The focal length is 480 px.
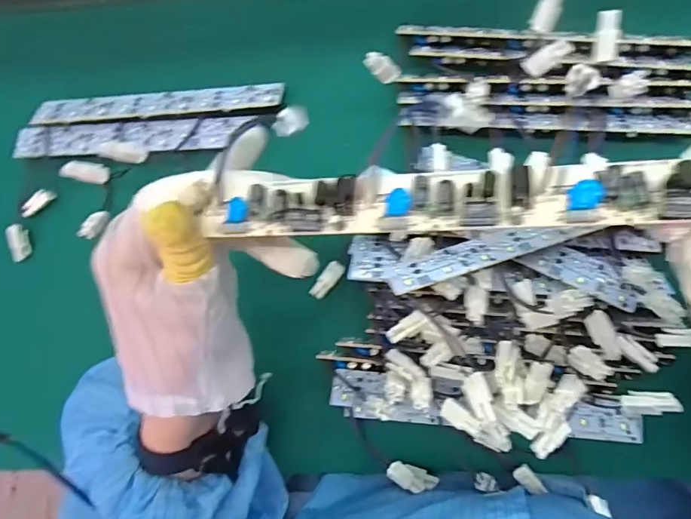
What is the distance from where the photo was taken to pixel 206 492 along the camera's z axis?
282 millimetres

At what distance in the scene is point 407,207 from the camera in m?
0.173

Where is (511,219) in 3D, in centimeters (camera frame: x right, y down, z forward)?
(5.8, -1.4, 16.6)

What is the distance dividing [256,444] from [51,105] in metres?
0.294

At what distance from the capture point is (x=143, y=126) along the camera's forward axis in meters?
0.373

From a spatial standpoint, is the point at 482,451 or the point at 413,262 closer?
the point at 413,262

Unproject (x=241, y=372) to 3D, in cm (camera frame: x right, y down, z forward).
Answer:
(-5.3, 5.8, 25.1)

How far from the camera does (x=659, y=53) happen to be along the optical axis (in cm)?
30.8

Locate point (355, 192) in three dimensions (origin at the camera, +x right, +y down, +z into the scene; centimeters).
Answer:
(0.4, -2.5, 18.3)

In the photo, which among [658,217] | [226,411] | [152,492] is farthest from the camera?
[152,492]

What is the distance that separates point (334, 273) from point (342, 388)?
0.256 ft

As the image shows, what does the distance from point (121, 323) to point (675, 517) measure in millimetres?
410

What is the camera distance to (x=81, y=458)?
0.281 meters

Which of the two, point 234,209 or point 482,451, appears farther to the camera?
point 482,451

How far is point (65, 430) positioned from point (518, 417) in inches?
10.13

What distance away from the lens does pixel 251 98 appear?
0.351 m

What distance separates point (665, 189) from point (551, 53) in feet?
0.439

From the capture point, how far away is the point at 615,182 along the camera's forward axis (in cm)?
15.5

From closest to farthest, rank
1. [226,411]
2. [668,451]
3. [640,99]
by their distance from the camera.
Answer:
[226,411]
[640,99]
[668,451]

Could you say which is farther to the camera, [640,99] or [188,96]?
[188,96]

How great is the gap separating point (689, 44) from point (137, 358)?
36.7 centimetres

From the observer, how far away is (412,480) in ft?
1.047

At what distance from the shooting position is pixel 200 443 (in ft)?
0.897
